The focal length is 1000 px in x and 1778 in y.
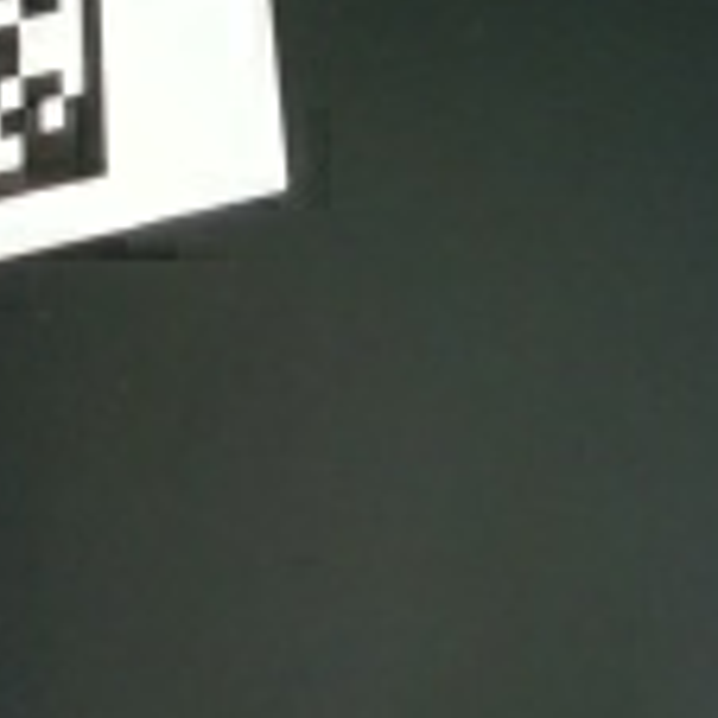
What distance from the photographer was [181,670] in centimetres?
24.1

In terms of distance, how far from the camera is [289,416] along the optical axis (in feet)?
0.856

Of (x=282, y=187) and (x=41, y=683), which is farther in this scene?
(x=282, y=187)

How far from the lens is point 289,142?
287mm

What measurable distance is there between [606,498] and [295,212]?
0.095 meters

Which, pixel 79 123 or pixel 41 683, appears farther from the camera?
pixel 79 123

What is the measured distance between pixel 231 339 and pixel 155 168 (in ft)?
0.130

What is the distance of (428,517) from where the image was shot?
25.3 centimetres

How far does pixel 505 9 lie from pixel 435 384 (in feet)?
0.250

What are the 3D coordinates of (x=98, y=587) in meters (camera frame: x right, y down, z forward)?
(-0.065, 0.032, 0.247)

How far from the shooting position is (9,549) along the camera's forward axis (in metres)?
0.250

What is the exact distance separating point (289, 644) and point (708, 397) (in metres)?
0.115

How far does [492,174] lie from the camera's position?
0.284m

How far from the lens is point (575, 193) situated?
0.924 feet

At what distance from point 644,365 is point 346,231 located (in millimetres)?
82

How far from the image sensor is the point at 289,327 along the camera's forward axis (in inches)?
10.59

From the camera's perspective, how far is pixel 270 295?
27.2 cm

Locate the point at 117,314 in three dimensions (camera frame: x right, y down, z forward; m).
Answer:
(-0.065, -0.007, 0.270)

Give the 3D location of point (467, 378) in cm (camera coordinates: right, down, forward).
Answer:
(2.8, 0.3, 26.5)

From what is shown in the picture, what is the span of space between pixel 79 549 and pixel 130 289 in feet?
0.146

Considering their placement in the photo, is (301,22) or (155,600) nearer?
(155,600)
